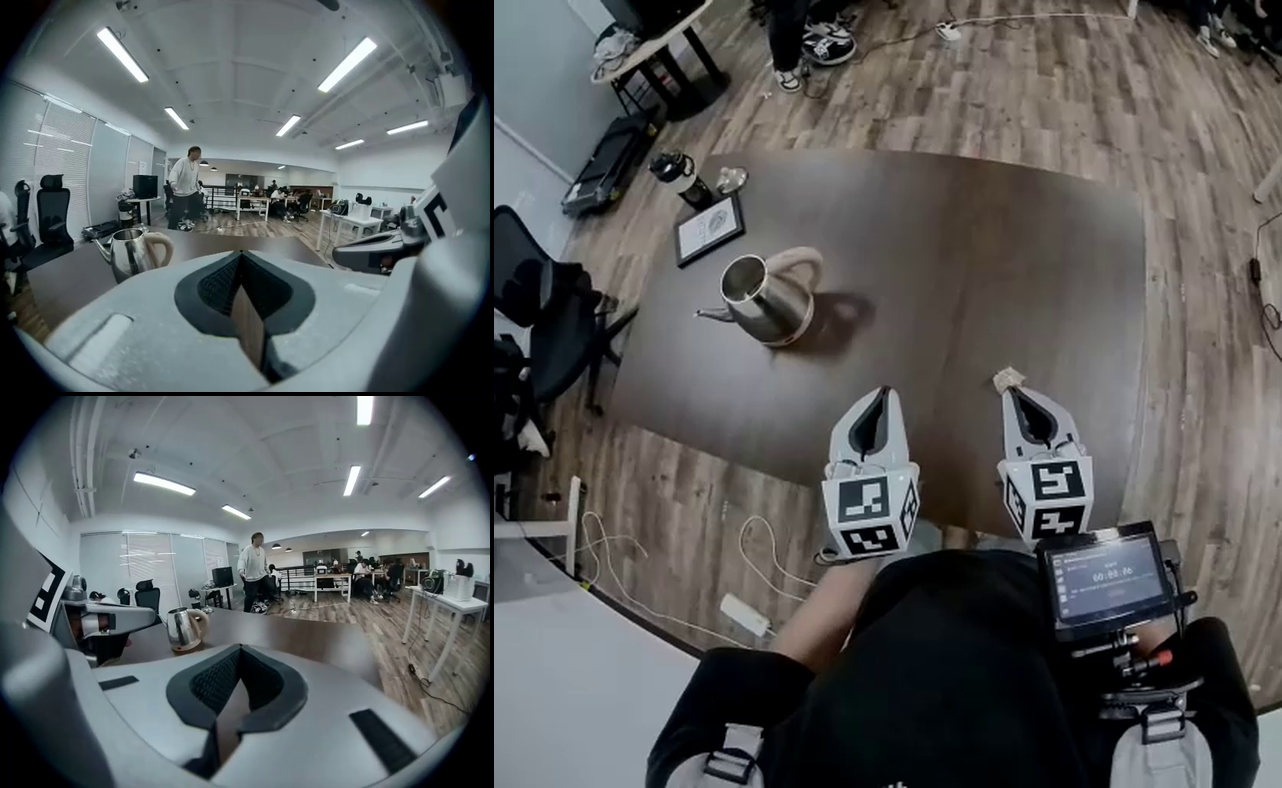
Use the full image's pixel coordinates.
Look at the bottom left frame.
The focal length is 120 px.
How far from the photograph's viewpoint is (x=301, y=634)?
0.471m

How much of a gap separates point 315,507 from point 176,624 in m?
4.983

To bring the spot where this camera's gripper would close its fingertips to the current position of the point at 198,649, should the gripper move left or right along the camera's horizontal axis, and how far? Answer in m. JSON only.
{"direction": "left", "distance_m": 0.192}

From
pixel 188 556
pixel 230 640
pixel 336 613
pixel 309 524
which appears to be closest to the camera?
pixel 230 640

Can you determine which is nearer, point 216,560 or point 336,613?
point 336,613

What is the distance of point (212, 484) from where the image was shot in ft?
7.996

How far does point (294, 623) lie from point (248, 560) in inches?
68.89

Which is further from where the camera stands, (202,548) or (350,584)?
(202,548)

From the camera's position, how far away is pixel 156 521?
229.9cm

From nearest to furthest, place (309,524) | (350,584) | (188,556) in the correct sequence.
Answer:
(350,584), (188,556), (309,524)

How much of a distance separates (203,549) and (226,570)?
142.7 centimetres

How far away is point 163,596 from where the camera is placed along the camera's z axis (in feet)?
8.452

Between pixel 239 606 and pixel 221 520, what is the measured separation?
3.345 metres

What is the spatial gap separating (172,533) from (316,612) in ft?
13.481

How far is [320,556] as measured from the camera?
4.807 m

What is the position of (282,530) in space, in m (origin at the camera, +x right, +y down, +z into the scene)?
(1.529, -2.266, 4.106)

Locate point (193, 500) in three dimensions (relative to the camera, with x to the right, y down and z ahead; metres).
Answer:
(-1.588, -2.791, 2.983)

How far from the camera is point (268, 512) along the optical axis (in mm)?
4150

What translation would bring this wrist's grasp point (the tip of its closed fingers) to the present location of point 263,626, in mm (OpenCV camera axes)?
(119, 155, 514)

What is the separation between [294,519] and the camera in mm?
3740

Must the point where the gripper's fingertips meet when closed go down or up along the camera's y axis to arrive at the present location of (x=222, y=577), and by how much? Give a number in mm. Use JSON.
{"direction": "up", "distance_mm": 336}

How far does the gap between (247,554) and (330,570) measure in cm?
239.9

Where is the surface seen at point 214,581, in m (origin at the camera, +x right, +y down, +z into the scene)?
(-0.730, -0.177, 2.887)

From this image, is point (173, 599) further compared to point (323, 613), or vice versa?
point (173, 599)

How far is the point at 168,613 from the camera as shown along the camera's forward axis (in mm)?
456

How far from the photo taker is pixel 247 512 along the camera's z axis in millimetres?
4338

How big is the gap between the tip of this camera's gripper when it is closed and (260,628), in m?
0.518
